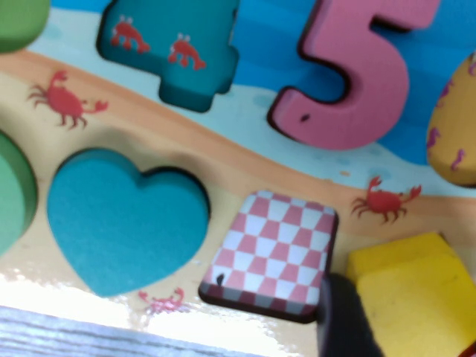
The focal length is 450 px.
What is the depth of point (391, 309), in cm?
10.1
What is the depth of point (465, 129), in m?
0.106
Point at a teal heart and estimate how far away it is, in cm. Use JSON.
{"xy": [119, 220], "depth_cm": 9.5}
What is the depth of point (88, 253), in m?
0.097
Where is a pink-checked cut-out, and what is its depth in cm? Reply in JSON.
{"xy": [277, 250], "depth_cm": 11.2}
